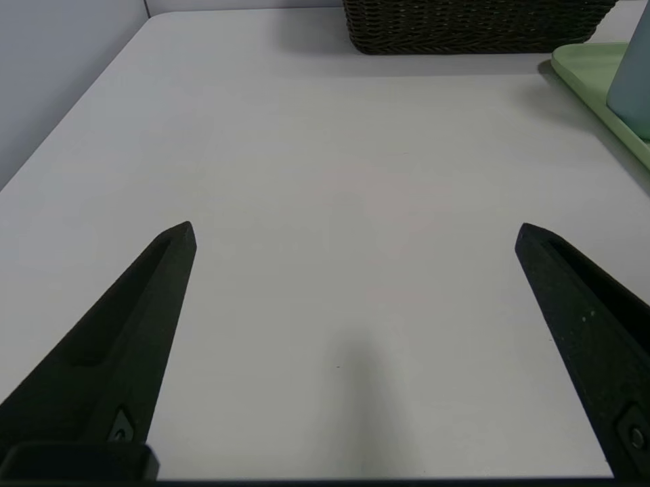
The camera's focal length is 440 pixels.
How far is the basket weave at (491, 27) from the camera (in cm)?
41.5
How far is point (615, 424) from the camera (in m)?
0.082
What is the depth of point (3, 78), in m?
0.329
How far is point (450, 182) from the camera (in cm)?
28.8
